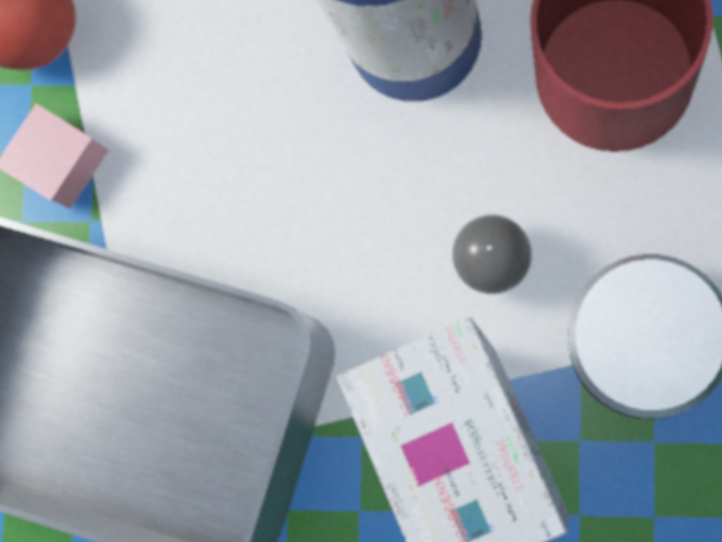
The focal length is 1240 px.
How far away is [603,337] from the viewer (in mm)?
623

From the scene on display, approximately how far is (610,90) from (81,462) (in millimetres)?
354

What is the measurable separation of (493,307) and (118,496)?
22.8 centimetres

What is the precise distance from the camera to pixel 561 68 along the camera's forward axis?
2.225ft

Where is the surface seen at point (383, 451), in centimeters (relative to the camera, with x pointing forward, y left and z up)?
(50.9, -0.9, -7.4)

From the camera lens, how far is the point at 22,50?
0.69 meters

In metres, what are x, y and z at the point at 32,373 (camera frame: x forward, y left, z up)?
(0.705, 0.180, -0.057)

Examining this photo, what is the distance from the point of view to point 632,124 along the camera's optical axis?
2.012 ft

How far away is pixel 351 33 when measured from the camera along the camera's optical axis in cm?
59.5

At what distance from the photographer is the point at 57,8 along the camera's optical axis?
692 millimetres

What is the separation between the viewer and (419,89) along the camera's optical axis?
0.67m

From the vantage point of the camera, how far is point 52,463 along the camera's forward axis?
695 millimetres
